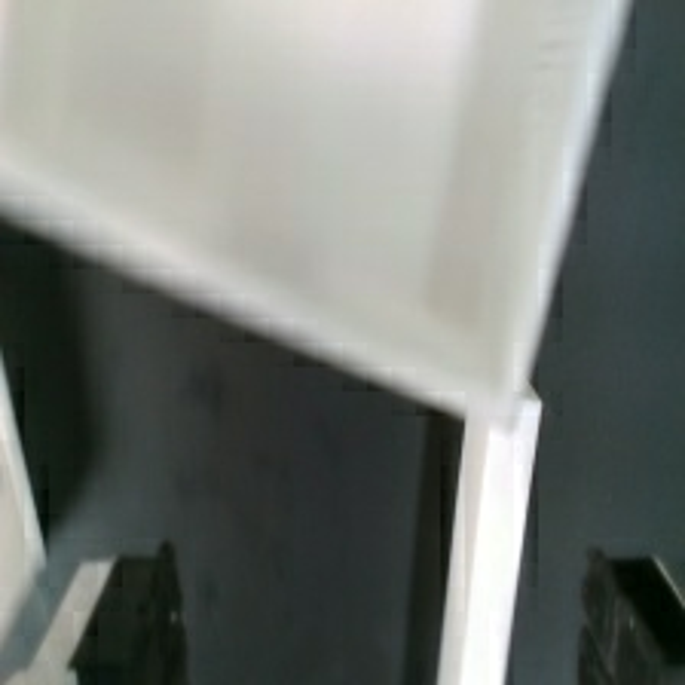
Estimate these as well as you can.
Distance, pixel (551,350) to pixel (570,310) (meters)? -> About 0.013 meters, straight-line.
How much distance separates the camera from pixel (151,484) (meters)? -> Around 0.237 meters.
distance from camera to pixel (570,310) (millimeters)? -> 230 millimeters or so.
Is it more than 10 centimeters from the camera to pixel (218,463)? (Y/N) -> Y
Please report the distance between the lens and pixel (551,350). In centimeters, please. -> I'd estimate 23.2 centimeters.
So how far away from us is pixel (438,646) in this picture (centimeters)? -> It's 25.7 centimeters away.
